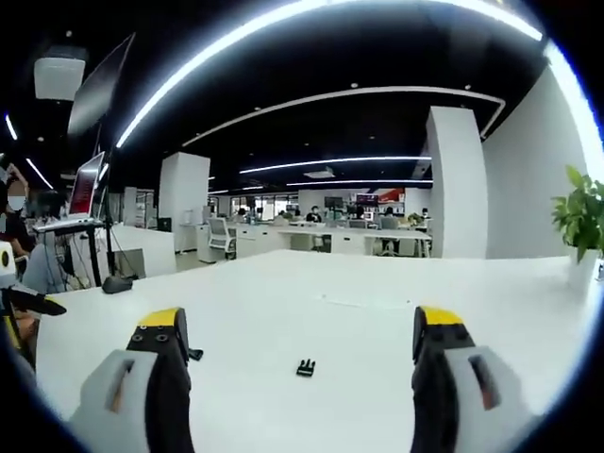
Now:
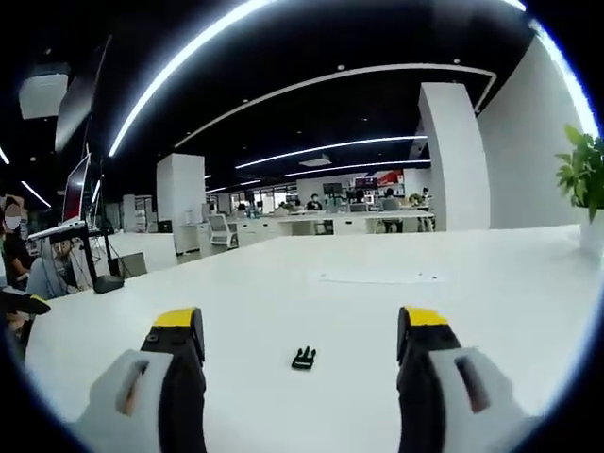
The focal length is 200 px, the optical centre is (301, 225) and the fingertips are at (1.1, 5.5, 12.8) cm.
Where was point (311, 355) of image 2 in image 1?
[312, 365]
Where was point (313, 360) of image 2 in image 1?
[313, 369]
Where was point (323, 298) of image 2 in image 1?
[321, 318]
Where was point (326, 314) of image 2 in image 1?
[324, 333]
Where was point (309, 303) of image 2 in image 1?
[309, 322]
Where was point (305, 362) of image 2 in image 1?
[307, 371]
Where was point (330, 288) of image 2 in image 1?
[328, 309]
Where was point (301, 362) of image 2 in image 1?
[304, 371]
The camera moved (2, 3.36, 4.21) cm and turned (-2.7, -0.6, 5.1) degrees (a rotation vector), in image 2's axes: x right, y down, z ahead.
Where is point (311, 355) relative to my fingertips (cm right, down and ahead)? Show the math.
Same point in image 1: (312, 365)
Lens distortion: too large to triangulate
Estimated depth ≈ 16.8 cm
Right of the camera ≈ 1.0 cm
Down from the camera ≈ 12.8 cm
From the fingertips = (right, down, depth) - fingertips = (1.0, 12.8, 16.8) - (1.1, 5.5, 12.8) = (-0.1, 7.3, 4.0) cm
Would closing now pinch that exact spot? no
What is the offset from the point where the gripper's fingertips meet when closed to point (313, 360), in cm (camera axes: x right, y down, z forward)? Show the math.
Same point in image 1: (313, 369)
Lens distortion: too large to triangulate
Estimated depth ≈ 16.1 cm
Right of the camera ≈ 1.1 cm
Down from the camera ≈ 13.0 cm
From the fingertips = (right, down, depth) - fingertips = (1.1, 13.0, 16.1) - (1.1, 5.5, 12.8) = (0.0, 7.5, 3.3) cm
Would closing now pinch that exact spot? no
